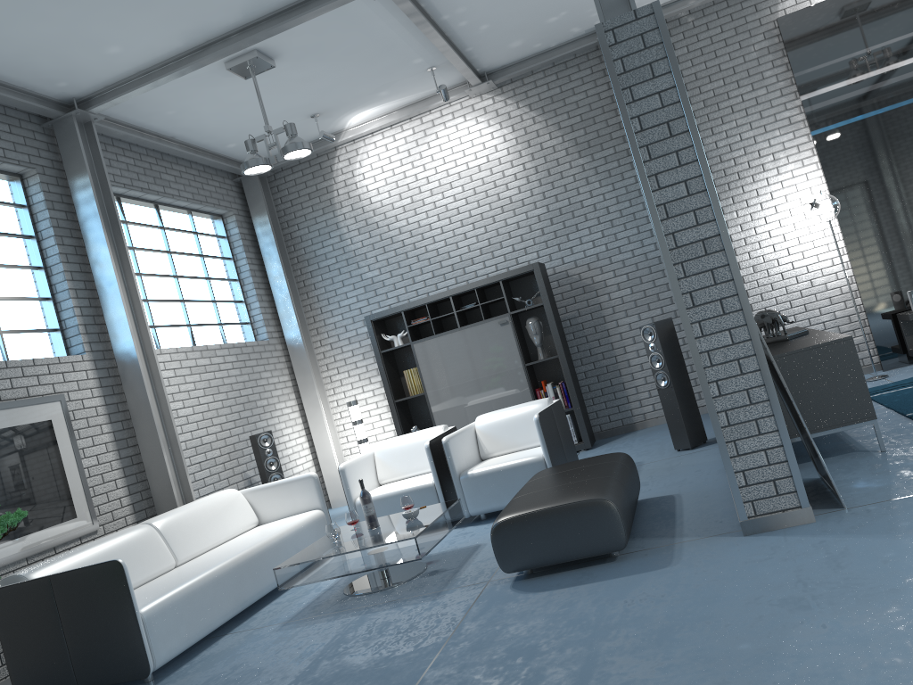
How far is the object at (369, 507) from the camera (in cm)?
492.6
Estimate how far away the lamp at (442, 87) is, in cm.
772.4
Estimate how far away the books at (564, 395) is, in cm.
792.6
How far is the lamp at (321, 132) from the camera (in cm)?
806.4
